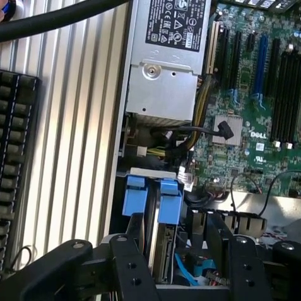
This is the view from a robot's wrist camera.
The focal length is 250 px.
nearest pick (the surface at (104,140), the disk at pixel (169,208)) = the disk at pixel (169,208)
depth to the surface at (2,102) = 34.6 centimeters
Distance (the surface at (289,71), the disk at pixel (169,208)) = 30.7 centimeters
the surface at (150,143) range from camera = 36.2 centimeters
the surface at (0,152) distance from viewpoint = 35.1 centimeters
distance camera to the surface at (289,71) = 38.6 centimeters
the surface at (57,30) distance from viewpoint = 38.3 centimeters
